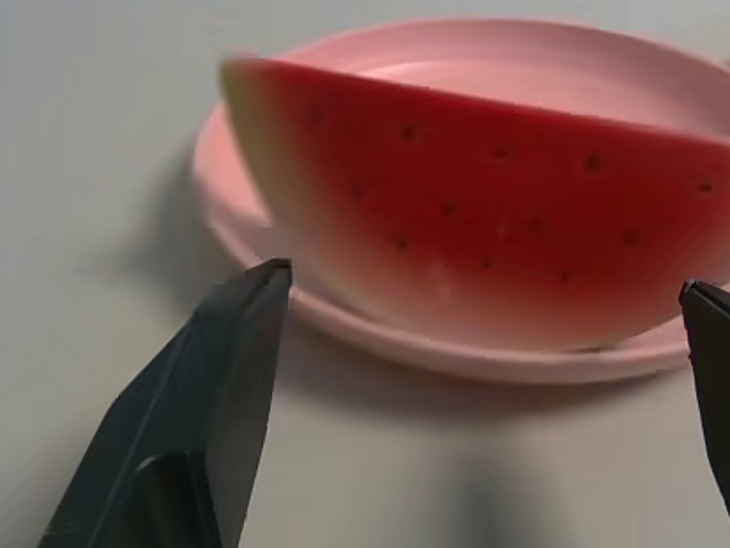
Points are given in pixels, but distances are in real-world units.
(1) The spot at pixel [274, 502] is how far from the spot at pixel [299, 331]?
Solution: Around 5.5 cm.
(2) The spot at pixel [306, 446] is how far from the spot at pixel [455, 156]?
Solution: Around 8.3 cm.
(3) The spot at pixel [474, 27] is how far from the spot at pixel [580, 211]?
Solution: Around 17.0 cm.
